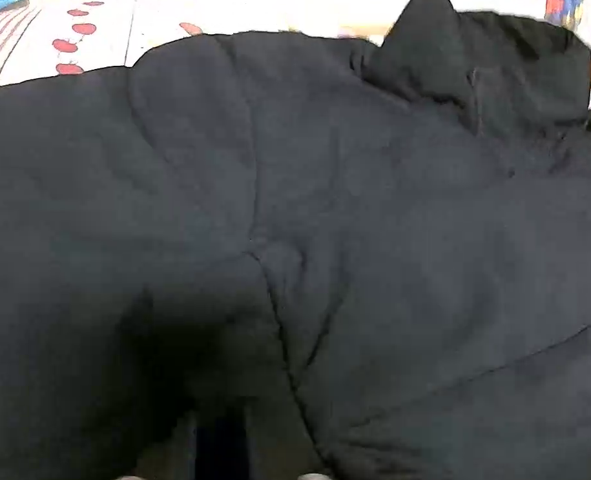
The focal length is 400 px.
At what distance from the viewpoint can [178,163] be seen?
6.79 inches

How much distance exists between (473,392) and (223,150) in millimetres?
152

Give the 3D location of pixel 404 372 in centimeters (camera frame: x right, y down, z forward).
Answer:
(4.3, 4.8, 14.2)

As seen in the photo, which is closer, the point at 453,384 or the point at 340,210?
the point at 453,384

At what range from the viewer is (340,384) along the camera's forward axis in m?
0.140

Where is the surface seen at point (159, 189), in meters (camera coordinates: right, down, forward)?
(-0.057, -0.023, 0.162)

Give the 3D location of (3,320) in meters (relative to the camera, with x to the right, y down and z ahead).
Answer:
(-0.095, 0.023, 0.103)

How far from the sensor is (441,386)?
0.466 ft

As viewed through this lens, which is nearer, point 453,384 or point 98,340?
point 98,340

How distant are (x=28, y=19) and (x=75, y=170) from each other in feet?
0.738

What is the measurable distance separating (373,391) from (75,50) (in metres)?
0.275

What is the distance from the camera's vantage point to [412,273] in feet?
0.535

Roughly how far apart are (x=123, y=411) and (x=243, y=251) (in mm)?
76

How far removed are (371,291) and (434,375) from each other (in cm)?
4.2

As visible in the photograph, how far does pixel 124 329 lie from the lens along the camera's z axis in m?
0.126

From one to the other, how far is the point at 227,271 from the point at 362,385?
0.067 metres

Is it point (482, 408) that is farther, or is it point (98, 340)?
point (482, 408)

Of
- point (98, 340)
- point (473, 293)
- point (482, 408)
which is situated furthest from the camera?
point (473, 293)

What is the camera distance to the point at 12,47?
0.687 ft

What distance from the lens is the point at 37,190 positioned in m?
0.138

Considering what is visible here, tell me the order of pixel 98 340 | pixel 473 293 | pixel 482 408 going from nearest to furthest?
pixel 98 340, pixel 482 408, pixel 473 293

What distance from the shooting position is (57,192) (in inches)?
5.58

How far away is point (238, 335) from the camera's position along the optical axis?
0.141 meters
